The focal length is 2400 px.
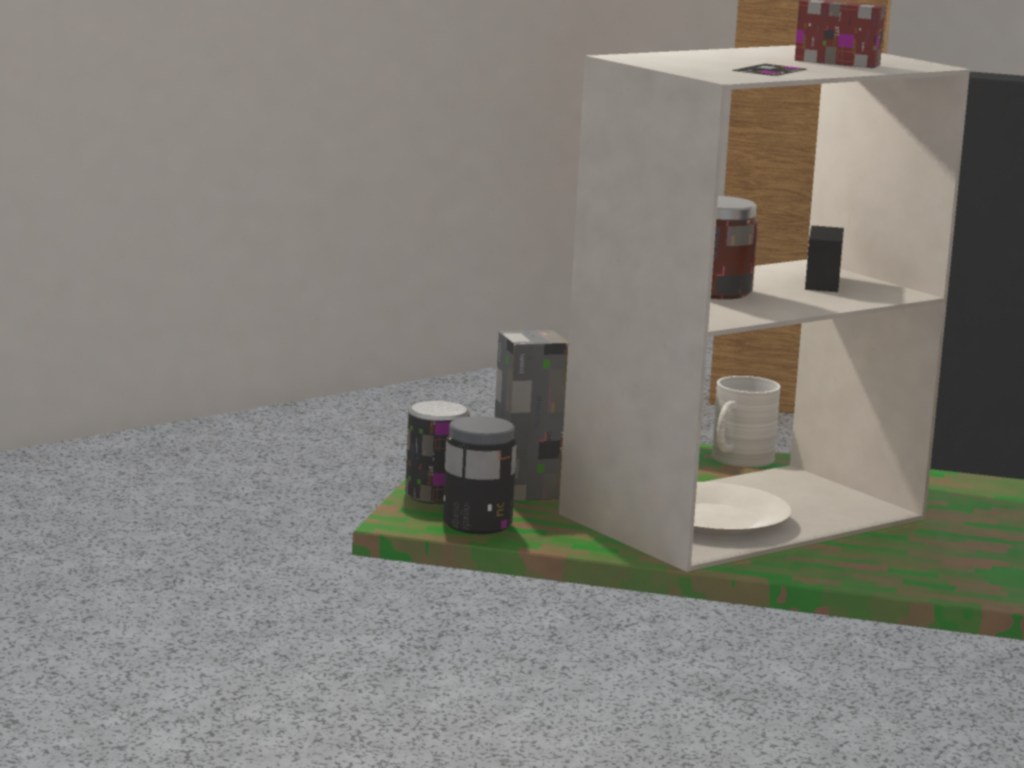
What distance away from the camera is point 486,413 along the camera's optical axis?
5628mm

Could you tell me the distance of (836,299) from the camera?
2800mm

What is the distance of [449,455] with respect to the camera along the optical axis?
276.3 cm

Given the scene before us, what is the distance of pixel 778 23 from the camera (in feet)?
18.163

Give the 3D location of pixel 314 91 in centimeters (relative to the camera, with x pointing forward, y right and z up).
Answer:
(548.0, -45.1, 66.8)

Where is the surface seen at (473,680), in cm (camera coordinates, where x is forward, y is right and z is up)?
(403.9, -6.5, -49.9)

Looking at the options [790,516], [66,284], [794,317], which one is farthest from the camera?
[66,284]

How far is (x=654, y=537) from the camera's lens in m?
2.721

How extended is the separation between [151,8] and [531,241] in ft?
4.223

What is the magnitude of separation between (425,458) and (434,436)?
0.099 feet

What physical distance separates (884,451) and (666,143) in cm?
55.2

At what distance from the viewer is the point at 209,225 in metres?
5.375

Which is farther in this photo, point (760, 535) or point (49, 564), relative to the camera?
point (49, 564)

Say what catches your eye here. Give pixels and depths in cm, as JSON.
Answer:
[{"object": "plate", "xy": [735, 509], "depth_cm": 287.8}, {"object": "mug", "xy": [745, 421], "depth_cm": 306.8}]

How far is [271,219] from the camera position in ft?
17.990

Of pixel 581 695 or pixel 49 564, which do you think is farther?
pixel 49 564

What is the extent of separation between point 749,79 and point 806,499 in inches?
23.51

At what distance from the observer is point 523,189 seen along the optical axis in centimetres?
597.1
